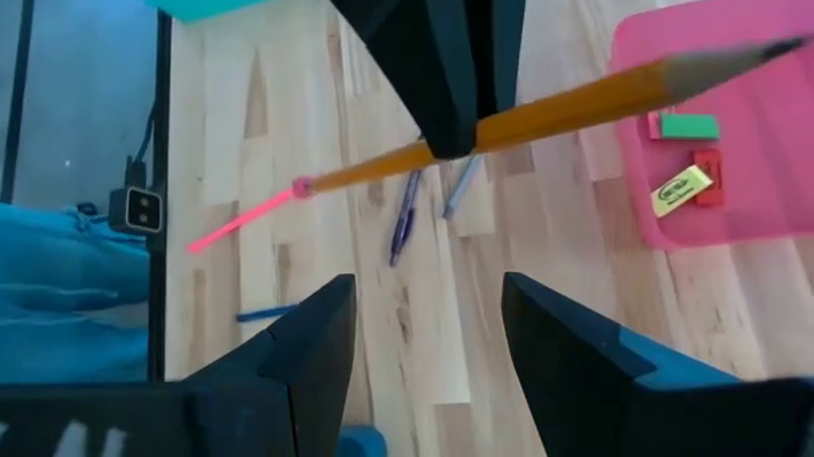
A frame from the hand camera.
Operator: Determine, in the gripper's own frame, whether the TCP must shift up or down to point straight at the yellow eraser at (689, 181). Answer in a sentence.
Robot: In the end effector's frame, the vertical direction toward the yellow eraser at (689, 181) is down.
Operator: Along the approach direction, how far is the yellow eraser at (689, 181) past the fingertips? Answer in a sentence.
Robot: The yellow eraser at (689, 181) lies ahead of the gripper tips, along the gripper axis, by 247 millimeters.
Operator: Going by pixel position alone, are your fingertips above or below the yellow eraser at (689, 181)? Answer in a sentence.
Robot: In the image, the fingertips are below the yellow eraser at (689, 181).
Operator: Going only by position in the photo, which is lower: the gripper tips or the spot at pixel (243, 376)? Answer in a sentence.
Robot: The spot at pixel (243, 376) is lower in the photo.
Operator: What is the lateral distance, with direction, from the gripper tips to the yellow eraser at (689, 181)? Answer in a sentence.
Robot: The left/right gap between the gripper fingers and the yellow eraser at (689, 181) measures 232 millimeters to the right.
